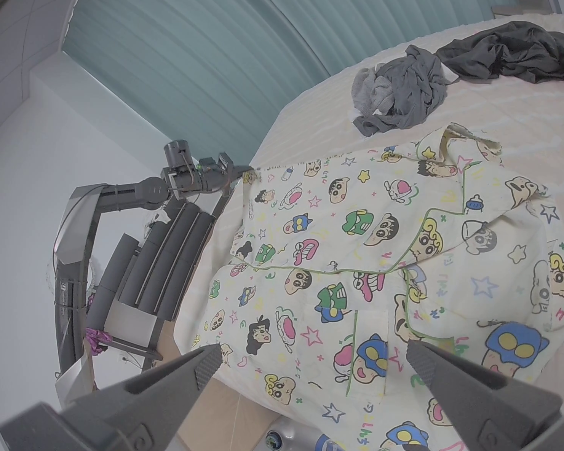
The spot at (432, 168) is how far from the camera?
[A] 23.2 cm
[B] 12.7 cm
A
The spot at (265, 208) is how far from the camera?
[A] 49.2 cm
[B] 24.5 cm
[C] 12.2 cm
A
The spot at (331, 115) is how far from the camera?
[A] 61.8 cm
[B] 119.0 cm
A
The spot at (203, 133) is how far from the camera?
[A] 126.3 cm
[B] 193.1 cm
B
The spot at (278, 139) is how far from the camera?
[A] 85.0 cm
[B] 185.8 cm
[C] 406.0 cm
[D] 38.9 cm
A
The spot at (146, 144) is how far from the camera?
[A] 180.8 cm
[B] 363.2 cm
A
